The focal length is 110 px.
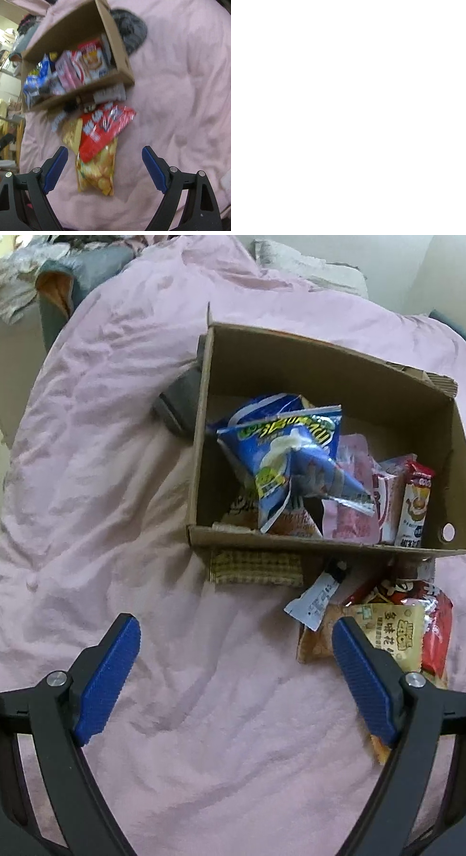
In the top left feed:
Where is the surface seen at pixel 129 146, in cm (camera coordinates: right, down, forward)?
(2.4, 5.0, 17.4)

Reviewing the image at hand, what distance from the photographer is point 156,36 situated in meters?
0.20

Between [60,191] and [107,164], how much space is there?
166mm

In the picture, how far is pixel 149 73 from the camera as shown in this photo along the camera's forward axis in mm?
193

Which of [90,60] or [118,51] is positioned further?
[90,60]

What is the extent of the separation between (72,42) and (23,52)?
177mm

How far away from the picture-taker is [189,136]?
136mm

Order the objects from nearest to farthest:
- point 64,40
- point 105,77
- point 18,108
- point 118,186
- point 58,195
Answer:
point 105,77, point 118,186, point 58,195, point 64,40, point 18,108

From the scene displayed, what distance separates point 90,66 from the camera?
7.14 inches

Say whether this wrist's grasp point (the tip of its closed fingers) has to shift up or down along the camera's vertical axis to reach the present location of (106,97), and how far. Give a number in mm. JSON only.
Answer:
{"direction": "up", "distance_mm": 70}

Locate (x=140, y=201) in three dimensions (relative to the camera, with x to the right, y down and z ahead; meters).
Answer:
(0.044, 0.133, 0.129)

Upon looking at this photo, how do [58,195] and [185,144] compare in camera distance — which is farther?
[58,195]

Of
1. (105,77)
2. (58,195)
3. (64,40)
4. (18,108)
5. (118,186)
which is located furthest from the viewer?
(18,108)

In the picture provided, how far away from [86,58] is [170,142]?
20.0 cm

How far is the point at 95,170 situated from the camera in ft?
0.47

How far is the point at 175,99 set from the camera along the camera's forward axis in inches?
6.36

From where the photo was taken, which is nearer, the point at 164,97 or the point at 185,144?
the point at 185,144

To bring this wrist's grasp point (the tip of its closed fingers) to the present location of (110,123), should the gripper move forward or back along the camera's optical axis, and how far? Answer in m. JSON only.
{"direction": "forward", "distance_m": 0.032}

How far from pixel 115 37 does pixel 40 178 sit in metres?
0.21

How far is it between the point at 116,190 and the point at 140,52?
11.06 inches

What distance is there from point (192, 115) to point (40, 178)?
0.658 ft

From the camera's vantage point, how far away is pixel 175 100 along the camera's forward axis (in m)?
0.16

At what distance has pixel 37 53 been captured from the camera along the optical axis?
229 millimetres

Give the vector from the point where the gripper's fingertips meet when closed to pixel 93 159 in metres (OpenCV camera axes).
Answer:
(-0.020, 0.025, 0.022)

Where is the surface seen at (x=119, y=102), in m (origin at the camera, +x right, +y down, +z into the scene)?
(0.008, -0.024, 0.202)

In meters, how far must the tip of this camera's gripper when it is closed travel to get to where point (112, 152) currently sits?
0.03

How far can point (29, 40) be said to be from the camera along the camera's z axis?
38.1cm
